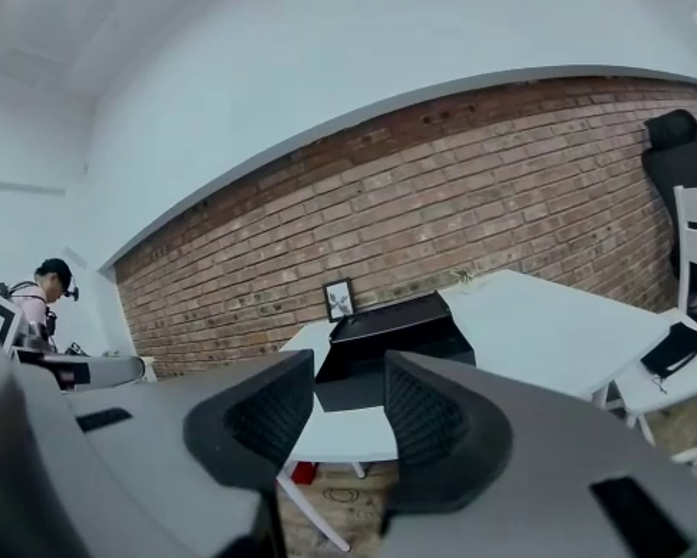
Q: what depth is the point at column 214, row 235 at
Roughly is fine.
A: 36 in.
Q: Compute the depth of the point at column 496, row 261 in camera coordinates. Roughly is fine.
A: 27 in.
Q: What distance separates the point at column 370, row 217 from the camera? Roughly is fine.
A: 30 in.
